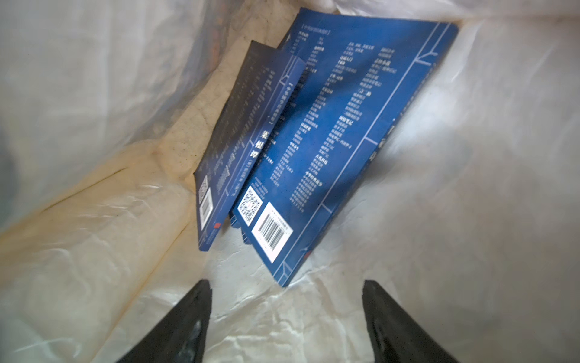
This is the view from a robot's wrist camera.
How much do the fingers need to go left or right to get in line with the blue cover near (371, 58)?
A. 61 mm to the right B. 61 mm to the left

A

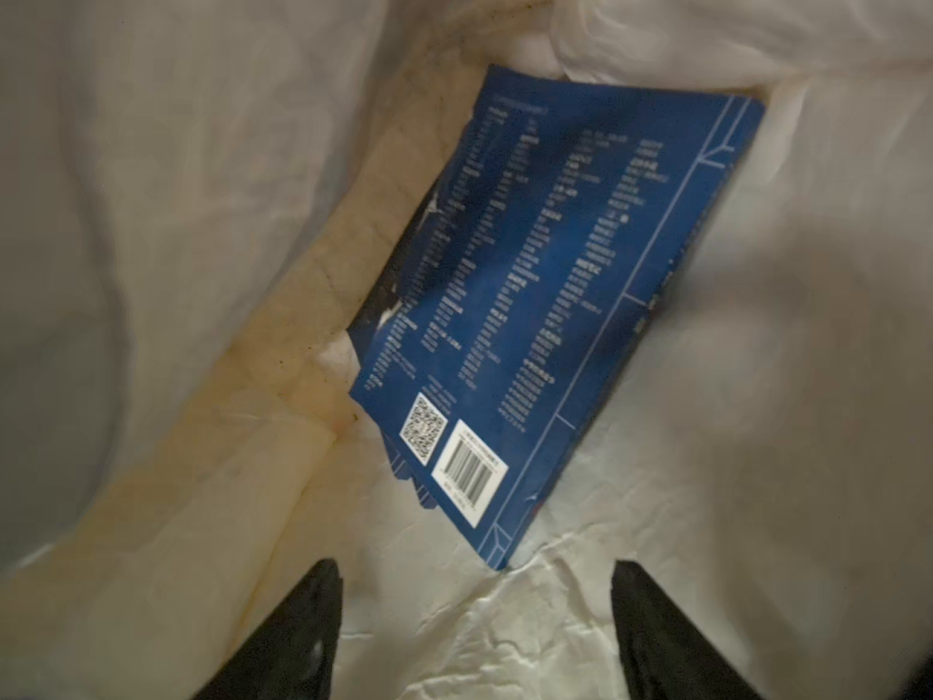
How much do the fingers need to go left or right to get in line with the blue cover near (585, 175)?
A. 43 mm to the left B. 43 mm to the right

B

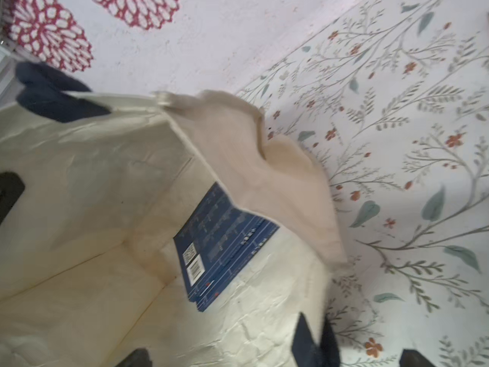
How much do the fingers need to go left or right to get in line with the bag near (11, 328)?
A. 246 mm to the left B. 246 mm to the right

A

